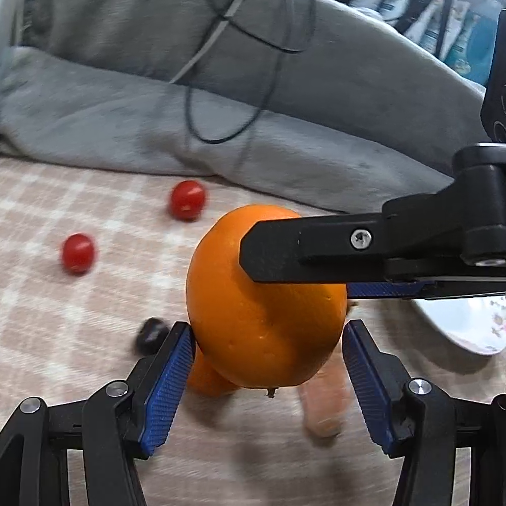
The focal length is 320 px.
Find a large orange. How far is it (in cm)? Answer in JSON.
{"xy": [266, 335], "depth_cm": 10.0}
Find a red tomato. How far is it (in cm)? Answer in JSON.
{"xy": [187, 200], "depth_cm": 23.6}
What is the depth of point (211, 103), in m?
0.27
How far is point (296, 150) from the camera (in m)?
0.29
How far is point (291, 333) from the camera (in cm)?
10.1
